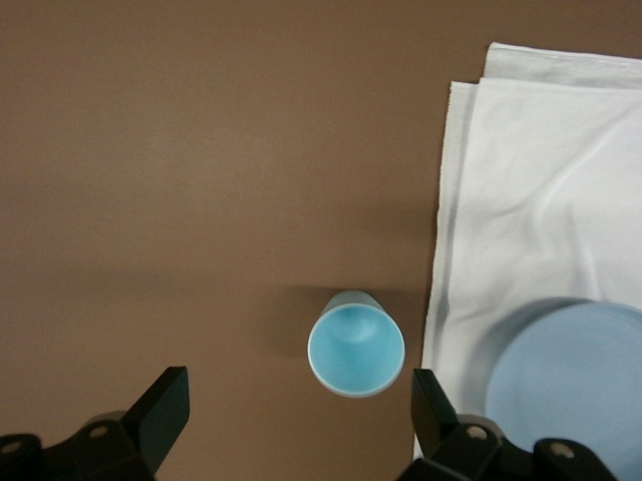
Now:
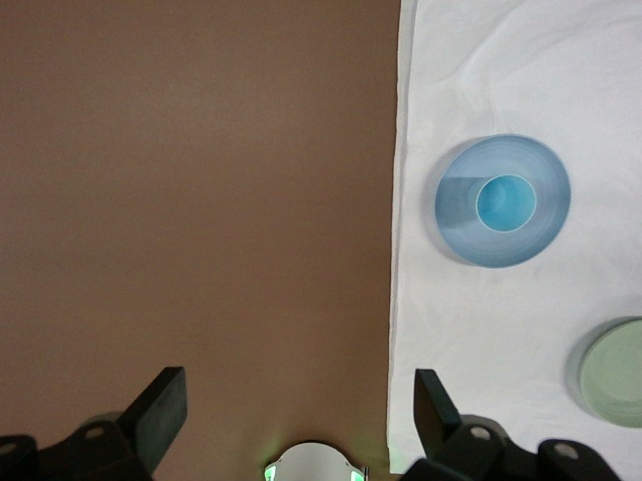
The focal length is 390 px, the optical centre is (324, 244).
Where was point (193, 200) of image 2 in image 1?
[115, 357]
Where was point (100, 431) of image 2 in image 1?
on the gripper
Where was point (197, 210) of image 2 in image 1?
[120, 372]
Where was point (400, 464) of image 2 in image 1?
out of view
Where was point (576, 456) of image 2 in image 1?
on the gripper
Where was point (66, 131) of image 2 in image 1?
out of view
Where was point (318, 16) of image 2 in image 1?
[326, 107]
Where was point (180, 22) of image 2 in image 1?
[116, 99]
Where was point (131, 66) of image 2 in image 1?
[37, 155]
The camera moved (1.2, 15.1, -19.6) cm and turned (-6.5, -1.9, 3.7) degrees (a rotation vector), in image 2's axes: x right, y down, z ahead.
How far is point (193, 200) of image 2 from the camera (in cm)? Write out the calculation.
Same point in image 1: (115, 357)
Lens distortion: small
With the camera's turn undone = (115, 357) rotated by (6.5, 1.9, -3.7) degrees = (143, 321)
Disparity in y = 321 - 200 = 121 px
Pixels from centre = 321 - 244 = 77 px
Depth = (focal length * move down - pixels from centre * move ahead) / disparity = (390 * 15.1 - 77 * (-19.6)) / 121 = (5889 - (-1509.2)) / 121 = 7398.2 / 121 = 61.1 cm
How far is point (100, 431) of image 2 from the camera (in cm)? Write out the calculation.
Same point in image 1: it moves with the camera, so can't triangulate
Depth: about 10.8 cm
